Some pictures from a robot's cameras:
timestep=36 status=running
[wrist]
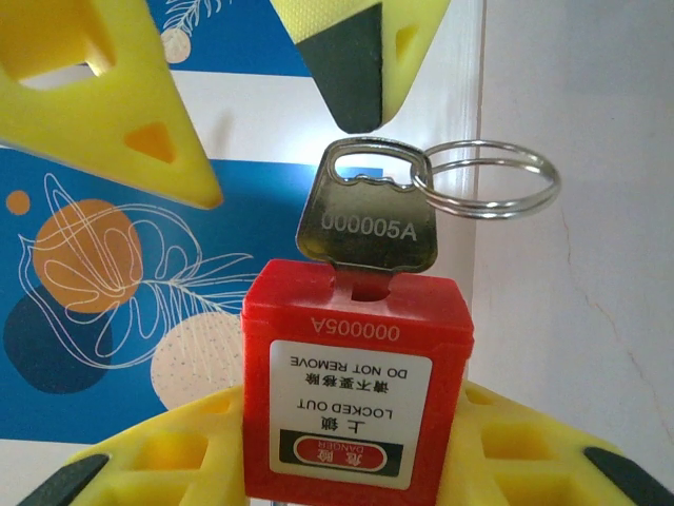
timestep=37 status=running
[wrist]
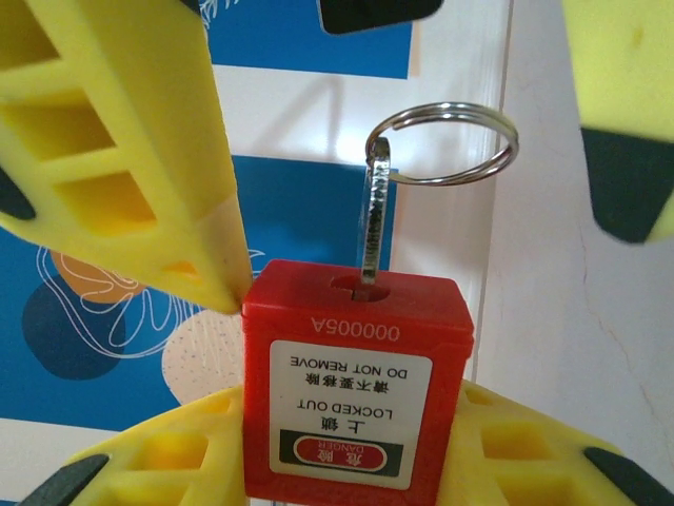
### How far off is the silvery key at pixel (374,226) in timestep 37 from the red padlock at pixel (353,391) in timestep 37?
Approximately 0.029m.

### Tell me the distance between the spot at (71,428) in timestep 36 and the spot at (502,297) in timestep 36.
~0.616m

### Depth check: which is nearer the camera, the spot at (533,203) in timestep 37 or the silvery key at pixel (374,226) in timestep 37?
The silvery key at pixel (374,226) in timestep 37 is nearer the lens.

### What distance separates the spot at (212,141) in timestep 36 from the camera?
Roughly 0.591m from the viewpoint.

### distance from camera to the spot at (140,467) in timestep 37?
0.064m or so.

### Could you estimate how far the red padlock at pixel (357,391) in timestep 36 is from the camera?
Close to 0.071m.

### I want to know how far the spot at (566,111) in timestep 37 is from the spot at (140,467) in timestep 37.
~0.420m

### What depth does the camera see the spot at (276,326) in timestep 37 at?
Approximately 0.069m.

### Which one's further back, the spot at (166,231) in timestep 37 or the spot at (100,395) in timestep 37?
That would be the spot at (100,395) in timestep 37.

